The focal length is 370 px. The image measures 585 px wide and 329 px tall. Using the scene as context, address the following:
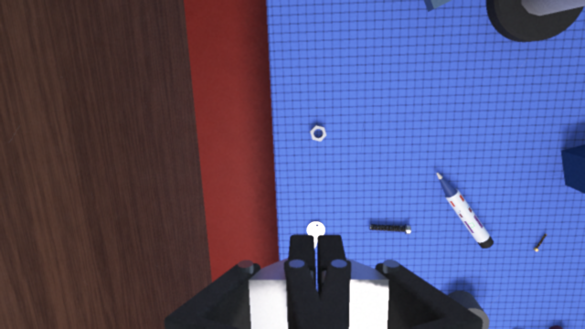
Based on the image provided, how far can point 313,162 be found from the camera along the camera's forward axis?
0.43 m

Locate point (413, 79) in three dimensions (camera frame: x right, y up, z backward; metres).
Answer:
(0.131, 0.091, -0.401)

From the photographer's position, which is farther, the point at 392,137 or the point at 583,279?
the point at 583,279

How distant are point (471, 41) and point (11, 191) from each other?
529 mm

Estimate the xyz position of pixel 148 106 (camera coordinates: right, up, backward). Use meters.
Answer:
(-0.304, 0.122, -0.782)

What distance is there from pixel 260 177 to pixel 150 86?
0.46 metres

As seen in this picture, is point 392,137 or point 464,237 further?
point 464,237

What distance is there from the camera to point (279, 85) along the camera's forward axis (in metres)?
0.41

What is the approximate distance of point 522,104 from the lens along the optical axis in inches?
15.88

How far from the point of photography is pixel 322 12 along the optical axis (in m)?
0.39

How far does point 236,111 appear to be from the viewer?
3.604ft

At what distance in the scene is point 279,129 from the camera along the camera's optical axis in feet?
1.38

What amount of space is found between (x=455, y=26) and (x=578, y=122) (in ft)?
0.57

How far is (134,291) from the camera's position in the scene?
70.0 cm

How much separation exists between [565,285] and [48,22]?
0.73m

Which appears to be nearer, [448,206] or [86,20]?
[448,206]

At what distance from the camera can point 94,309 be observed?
56.9 cm
